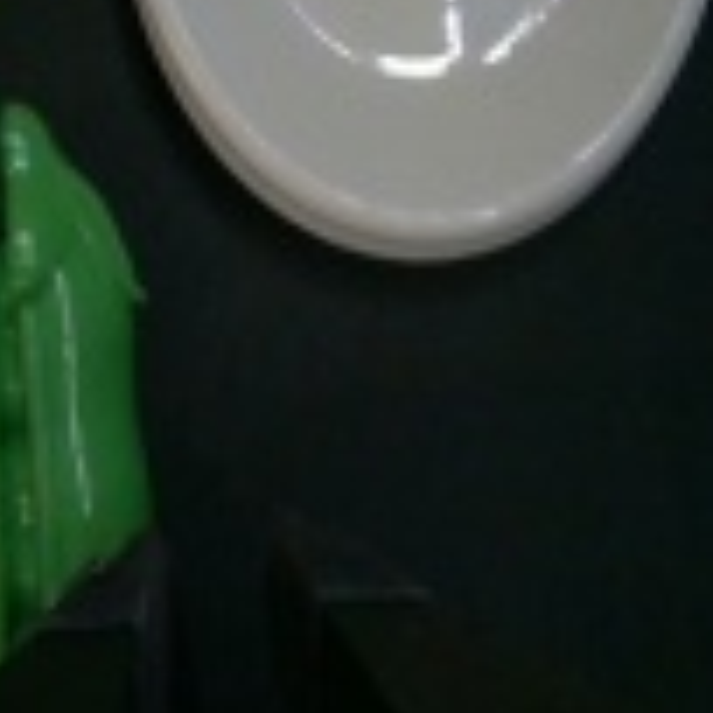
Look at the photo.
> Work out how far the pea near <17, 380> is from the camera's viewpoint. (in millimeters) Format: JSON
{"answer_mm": 158}
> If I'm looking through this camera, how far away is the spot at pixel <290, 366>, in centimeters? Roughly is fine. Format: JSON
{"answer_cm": 19}
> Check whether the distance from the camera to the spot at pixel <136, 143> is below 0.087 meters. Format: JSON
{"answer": false}
